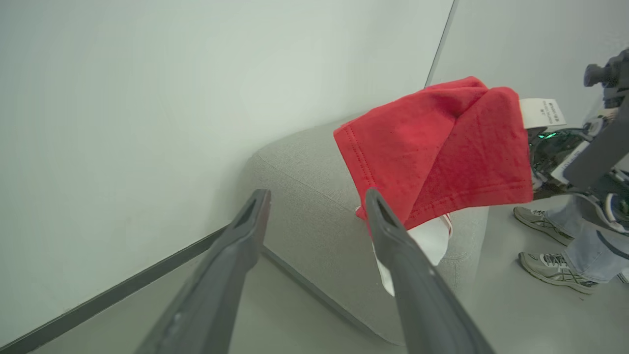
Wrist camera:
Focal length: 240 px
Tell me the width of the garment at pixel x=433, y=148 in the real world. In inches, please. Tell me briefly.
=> 6.0 in or so.
